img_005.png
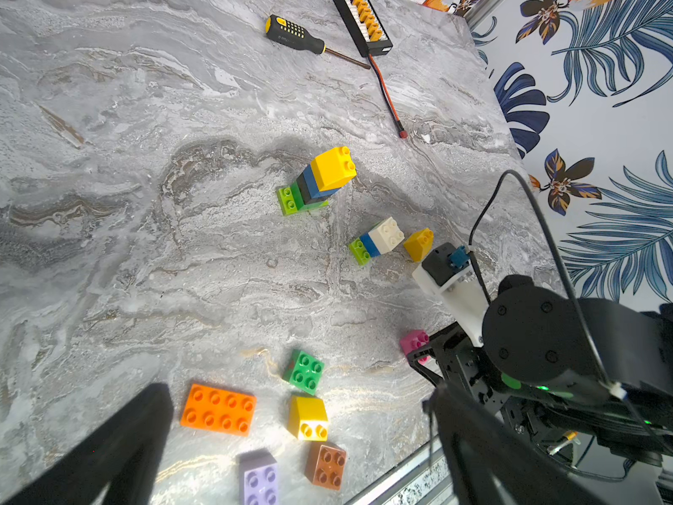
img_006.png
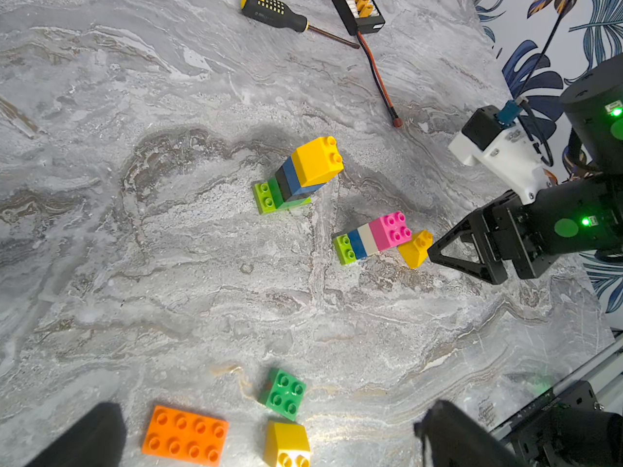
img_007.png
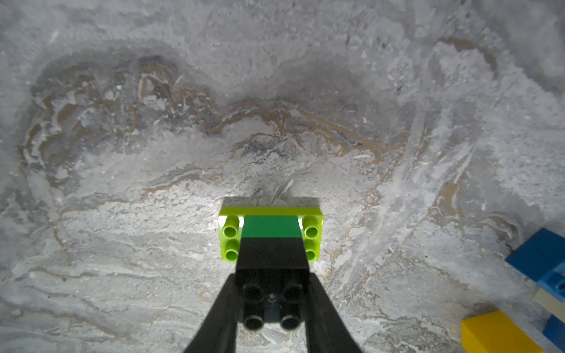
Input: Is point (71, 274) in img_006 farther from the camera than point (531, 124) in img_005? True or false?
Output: False
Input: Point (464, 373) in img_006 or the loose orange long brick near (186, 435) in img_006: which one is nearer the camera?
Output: The loose orange long brick near (186, 435) in img_006
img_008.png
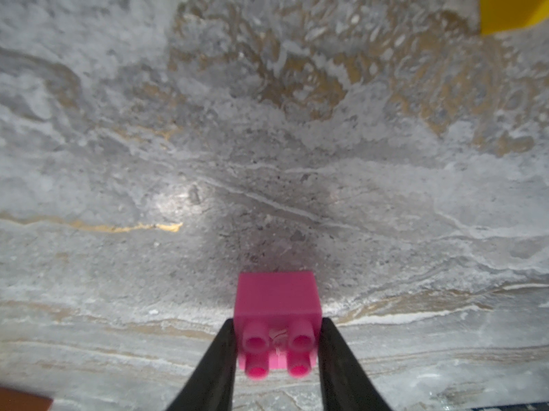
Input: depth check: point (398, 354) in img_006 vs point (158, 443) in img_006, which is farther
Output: Point (398, 354) in img_006
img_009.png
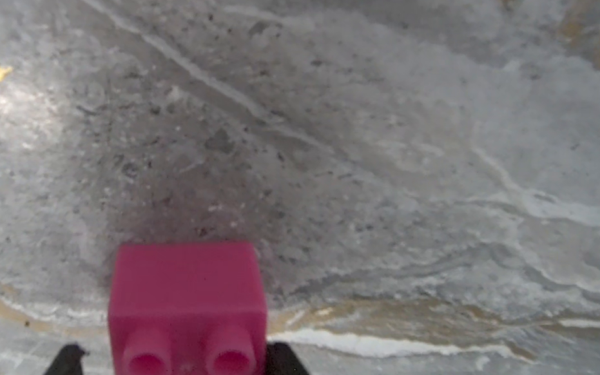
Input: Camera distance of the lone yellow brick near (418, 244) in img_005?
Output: 42.2 cm
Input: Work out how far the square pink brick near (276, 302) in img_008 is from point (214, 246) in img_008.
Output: 3.1 cm
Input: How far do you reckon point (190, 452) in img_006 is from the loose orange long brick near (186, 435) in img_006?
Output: 1.3 cm
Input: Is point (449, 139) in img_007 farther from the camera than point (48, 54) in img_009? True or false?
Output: True
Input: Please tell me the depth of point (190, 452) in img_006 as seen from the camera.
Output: 25.2 cm
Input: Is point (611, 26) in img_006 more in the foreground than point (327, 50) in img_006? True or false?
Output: False
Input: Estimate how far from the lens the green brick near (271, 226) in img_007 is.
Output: 11.0 cm
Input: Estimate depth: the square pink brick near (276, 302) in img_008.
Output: 8.7 cm
